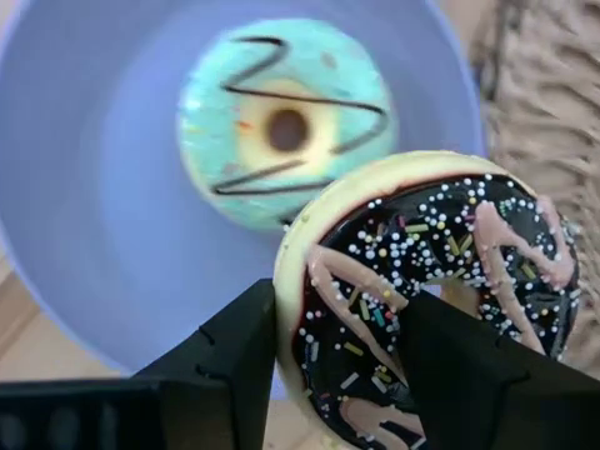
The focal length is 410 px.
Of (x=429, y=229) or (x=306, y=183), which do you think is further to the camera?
(x=306, y=183)

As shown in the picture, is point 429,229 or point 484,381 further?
point 429,229

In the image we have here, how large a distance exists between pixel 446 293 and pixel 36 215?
163 millimetres

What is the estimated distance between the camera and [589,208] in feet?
0.60

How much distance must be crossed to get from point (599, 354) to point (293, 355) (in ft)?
0.61

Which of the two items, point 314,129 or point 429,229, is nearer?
point 429,229

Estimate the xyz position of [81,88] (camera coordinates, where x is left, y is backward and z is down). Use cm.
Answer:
(9.0, -16.6, -5.6)

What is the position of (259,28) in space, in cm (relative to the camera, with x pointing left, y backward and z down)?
(1.4, -14.4, -7.0)

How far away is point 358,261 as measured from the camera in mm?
86

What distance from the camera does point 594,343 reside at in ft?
0.64

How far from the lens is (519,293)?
0.309 feet

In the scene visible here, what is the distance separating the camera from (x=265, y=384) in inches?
3.28

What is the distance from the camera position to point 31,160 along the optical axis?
16.5cm

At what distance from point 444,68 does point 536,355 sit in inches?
4.91

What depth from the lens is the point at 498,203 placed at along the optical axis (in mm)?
88

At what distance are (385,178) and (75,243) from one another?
0.15 metres

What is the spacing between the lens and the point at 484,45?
17.1cm
